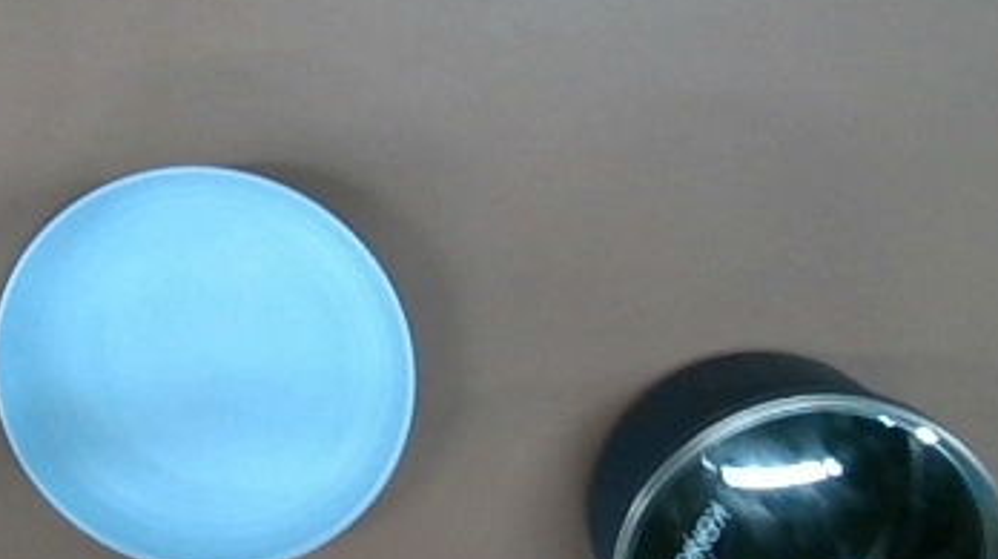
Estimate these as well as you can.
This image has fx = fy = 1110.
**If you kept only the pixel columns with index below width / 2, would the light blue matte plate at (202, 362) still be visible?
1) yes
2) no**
1

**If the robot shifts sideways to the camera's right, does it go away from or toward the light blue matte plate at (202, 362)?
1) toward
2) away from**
2

